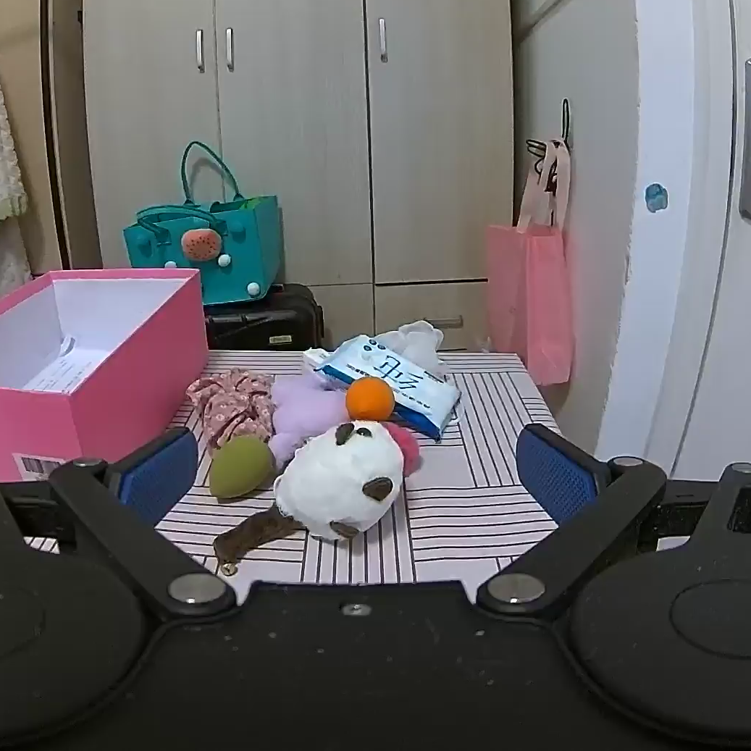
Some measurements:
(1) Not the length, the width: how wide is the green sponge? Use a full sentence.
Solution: The green sponge measures 51 millimeters across.
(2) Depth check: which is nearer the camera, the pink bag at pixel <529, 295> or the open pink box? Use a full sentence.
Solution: Between the pink bag at pixel <529, 295> and the open pink box, the one closer to the camera is the open pink box.
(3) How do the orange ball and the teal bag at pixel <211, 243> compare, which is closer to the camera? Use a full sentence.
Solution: Of the two, the orange ball and the teal bag at pixel <211, 243>, the one nearest the camera is the orange ball.
